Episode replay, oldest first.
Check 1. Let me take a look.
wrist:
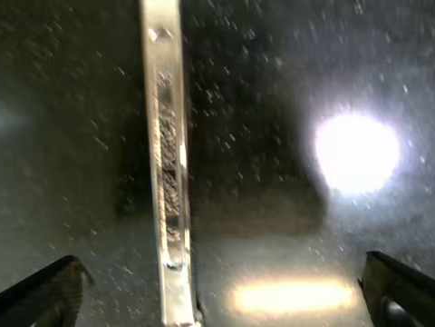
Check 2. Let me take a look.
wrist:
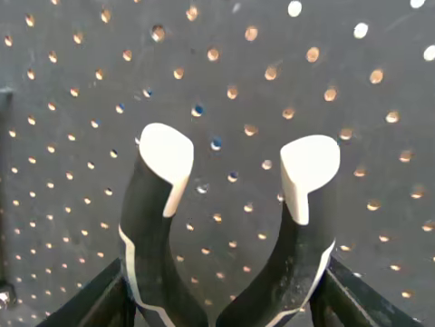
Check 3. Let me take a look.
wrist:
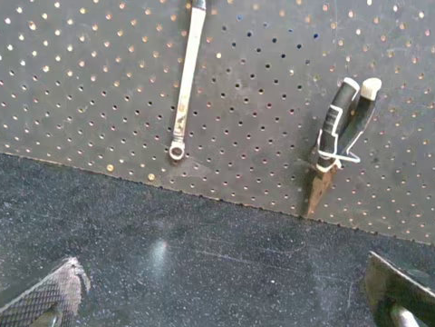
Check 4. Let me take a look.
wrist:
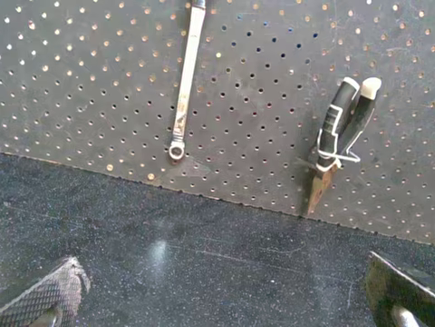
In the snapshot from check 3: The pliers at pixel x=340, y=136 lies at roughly 32.3 cm from the camera.
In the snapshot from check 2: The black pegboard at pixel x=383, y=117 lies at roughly 12.1 cm from the camera.
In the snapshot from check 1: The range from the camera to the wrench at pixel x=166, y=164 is 11.2 cm.
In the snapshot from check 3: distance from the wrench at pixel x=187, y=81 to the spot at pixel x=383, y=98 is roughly 20.8 cm
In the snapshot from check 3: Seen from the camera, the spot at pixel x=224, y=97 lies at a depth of 32.0 cm.
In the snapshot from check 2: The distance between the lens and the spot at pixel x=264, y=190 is 14.6 cm.
